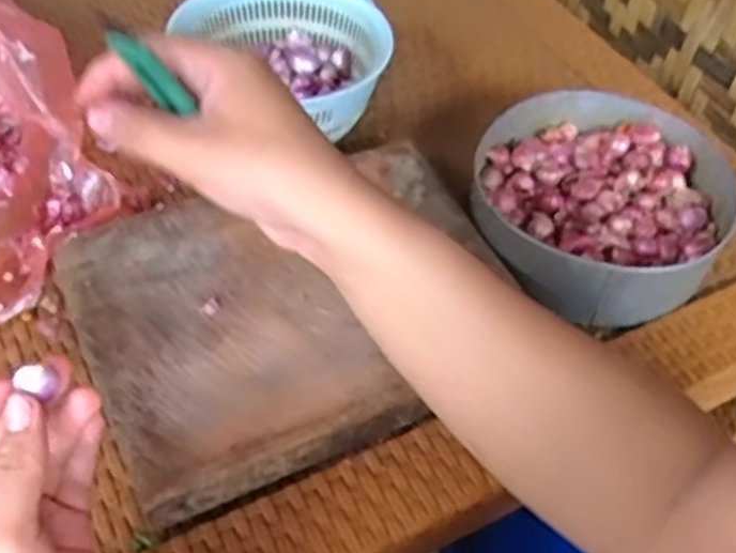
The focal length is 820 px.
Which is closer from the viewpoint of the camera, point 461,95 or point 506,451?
point 506,451

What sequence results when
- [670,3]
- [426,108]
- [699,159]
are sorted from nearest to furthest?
[699,159]
[426,108]
[670,3]

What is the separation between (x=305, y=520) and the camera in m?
0.490

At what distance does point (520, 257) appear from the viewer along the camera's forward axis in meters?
0.585

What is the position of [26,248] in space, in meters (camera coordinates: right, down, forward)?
(-0.253, -0.021, 0.608)

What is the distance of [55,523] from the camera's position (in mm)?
400

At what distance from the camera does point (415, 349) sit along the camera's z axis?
1.416ft

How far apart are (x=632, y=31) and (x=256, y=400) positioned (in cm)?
74.1

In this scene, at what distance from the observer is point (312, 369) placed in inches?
21.00

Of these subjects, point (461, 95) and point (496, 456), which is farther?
point (461, 95)

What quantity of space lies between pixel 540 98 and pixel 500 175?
7.3 cm

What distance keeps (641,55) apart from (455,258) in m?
0.704

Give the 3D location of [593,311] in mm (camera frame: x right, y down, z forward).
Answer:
(163, 26, 591)

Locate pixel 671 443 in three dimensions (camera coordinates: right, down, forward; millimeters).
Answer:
(155, 85, 416)

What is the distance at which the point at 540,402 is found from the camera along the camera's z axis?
42.4 centimetres

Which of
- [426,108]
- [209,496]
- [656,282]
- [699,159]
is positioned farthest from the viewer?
[426,108]

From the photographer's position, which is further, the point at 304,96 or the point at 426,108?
the point at 426,108

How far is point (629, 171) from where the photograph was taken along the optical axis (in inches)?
26.19

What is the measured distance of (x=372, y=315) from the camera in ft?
1.413

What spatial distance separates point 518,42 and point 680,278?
1.155 ft

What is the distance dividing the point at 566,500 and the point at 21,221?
43.6 cm

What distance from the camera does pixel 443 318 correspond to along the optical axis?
421 millimetres

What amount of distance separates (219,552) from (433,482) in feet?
0.446
